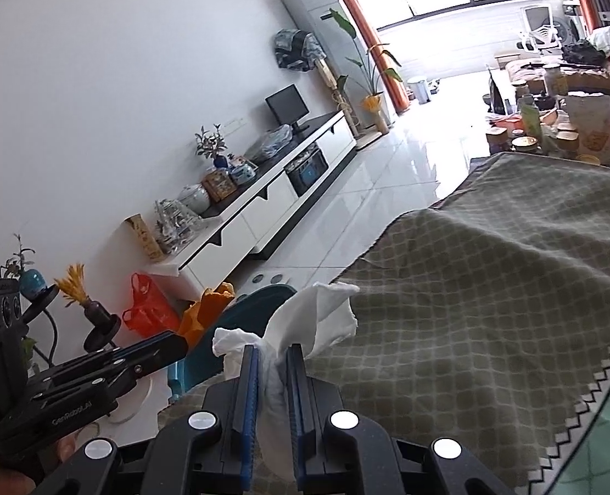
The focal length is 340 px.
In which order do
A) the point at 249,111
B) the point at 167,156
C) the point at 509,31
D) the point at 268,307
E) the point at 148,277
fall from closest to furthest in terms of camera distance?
the point at 268,307
the point at 148,277
the point at 167,156
the point at 249,111
the point at 509,31

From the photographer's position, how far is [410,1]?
11.599ft

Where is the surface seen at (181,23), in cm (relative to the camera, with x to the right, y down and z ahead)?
(-83.3, -164.0, 193.1)

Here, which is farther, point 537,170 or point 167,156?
point 167,156

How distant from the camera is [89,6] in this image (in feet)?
4.59

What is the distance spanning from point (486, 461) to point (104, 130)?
200.7 centimetres

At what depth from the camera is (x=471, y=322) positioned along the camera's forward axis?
0.20 m

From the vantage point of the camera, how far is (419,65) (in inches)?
154.49

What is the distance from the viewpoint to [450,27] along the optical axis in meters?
3.45

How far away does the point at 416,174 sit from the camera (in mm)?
2107

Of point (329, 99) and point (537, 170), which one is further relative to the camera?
point (329, 99)

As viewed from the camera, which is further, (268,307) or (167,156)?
(167,156)

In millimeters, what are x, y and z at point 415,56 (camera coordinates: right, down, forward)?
(1547, -2596, 3892)

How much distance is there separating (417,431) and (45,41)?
2267mm

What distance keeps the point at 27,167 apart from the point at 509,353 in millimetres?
1891

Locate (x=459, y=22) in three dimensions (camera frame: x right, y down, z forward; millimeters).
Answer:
(2079, -2940, 3342)

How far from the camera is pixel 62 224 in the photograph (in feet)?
4.51

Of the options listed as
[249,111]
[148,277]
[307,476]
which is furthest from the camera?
[249,111]

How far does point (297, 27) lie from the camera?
9.461 ft

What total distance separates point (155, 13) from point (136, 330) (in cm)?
208.5

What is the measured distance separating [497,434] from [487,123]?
1430 millimetres

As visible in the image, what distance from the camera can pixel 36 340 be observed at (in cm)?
116.8

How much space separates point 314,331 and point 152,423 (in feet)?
4.71
